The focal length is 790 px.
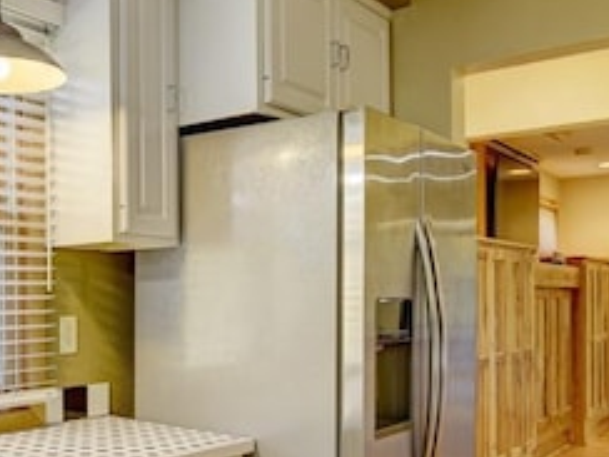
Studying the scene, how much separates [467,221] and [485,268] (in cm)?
210

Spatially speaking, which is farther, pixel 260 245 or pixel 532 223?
pixel 532 223

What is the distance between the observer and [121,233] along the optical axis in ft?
8.00

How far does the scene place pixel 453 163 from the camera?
2978mm

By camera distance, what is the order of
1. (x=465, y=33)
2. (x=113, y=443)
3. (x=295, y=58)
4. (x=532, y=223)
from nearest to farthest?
(x=113, y=443), (x=295, y=58), (x=465, y=33), (x=532, y=223)

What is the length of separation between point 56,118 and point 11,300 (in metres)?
0.62

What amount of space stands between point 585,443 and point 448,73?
201 inches

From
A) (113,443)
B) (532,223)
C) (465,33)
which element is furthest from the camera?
(532,223)

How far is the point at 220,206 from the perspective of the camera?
2.61 m

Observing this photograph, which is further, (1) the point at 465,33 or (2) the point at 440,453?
(1) the point at 465,33

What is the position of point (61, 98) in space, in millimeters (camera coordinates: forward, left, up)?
(2568, 803, 429)

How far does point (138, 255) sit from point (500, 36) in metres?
1.61

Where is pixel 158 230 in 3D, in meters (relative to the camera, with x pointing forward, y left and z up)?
(2.58, 0.48, -0.01)

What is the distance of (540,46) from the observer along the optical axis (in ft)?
10.7

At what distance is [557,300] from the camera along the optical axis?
7.16m

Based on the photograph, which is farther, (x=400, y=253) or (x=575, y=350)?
(x=575, y=350)

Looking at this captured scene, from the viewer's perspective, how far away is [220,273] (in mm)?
2592

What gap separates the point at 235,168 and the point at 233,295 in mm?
409

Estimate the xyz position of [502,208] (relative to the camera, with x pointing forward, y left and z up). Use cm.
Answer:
(684, -151, 13)

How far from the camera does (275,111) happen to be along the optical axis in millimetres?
2673

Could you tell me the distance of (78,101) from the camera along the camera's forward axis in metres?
2.52

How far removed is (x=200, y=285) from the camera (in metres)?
2.63

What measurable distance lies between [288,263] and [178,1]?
1.00 meters
